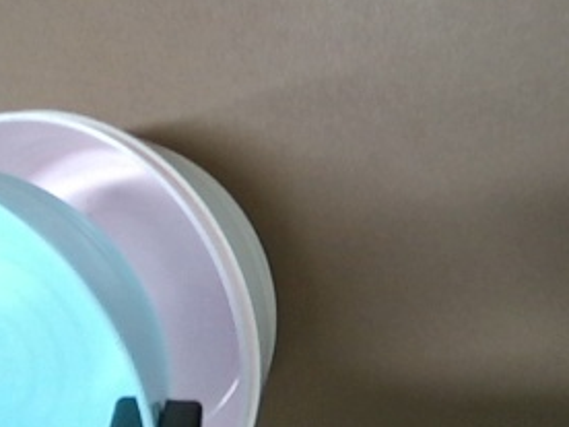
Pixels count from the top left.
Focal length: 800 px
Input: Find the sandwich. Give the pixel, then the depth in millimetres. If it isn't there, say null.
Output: null
Input: Give the depth of the point at (433, 324) relative to the camera.
Output: 222 mm
Input: Give a pixel on a pink bowl, and its distance along the optical axis in millimetres. If it isn't there, say null.
Output: (172, 248), 236 mm
